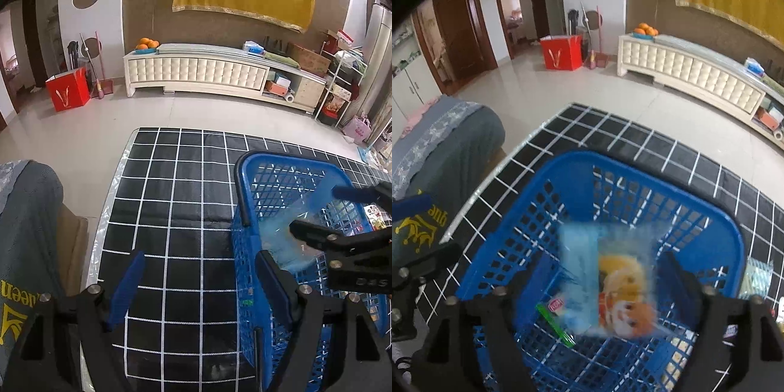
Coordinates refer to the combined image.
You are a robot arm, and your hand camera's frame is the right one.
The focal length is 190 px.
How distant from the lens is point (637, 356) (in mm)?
157

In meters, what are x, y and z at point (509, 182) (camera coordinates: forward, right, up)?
(0.306, -0.138, 0.024)

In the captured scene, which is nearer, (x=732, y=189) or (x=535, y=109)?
(x=732, y=189)

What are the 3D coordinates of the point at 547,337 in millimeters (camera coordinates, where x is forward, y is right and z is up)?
(183, -58, -180)

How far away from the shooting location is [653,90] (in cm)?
118.3

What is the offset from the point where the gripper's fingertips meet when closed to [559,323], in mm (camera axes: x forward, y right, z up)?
(58, -50, -112)

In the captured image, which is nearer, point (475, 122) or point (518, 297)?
point (518, 297)

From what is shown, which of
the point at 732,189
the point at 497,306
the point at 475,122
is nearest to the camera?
the point at 497,306

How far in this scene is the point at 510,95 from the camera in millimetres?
1362

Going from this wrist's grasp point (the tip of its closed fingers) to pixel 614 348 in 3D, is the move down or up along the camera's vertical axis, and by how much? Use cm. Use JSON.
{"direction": "down", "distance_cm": 14.5}

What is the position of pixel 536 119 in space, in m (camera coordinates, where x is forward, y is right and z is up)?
(1.111, -0.342, 0.504)

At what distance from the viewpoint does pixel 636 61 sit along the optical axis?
113.5 centimetres

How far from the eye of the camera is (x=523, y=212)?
136 millimetres

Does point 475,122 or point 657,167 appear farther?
point 475,122

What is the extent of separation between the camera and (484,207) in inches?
11.27

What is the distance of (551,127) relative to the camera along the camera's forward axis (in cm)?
36.7

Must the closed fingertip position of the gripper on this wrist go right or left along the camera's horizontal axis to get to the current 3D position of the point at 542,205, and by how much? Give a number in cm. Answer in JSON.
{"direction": "left", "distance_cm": 5.2}

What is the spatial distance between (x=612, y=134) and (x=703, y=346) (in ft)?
1.140

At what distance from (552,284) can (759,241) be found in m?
0.343

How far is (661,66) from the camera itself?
41.75 inches

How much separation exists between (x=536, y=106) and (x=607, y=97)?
0.508 m

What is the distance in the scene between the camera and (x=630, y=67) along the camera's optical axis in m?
1.211

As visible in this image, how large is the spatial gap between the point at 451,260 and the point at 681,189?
17.0 cm

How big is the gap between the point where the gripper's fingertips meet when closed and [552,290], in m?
0.133

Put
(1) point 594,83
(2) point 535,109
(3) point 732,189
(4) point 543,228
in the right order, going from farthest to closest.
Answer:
(1) point 594,83, (2) point 535,109, (3) point 732,189, (4) point 543,228

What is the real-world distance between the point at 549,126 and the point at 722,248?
371 mm

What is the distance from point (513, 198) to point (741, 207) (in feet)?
1.294
